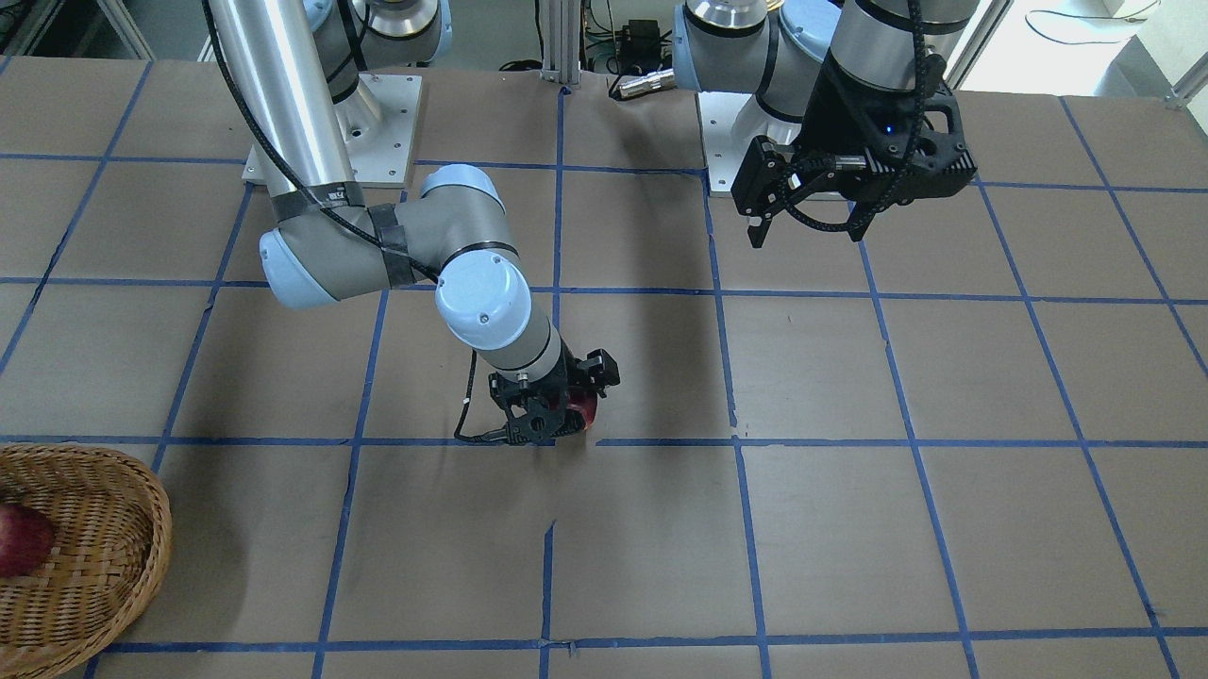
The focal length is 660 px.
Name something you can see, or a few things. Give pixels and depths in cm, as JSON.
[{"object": "aluminium frame post", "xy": [560, 19], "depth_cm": 109.0}]
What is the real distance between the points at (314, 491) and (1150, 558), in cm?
103.2
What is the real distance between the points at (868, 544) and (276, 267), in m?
0.72
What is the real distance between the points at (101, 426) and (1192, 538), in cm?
138.2
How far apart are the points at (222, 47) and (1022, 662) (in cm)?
102.5
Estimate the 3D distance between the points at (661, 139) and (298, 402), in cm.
71.2
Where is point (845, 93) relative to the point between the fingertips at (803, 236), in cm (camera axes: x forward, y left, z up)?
-14.7, 1.7, 7.0
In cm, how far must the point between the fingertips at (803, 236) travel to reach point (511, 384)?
31.7
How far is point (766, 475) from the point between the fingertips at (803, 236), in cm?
37.3
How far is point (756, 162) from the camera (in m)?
0.50
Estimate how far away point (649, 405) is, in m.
0.89
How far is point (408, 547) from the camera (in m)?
0.78
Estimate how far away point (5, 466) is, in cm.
74.4
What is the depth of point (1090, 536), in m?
0.82
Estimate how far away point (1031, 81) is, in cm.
257.8
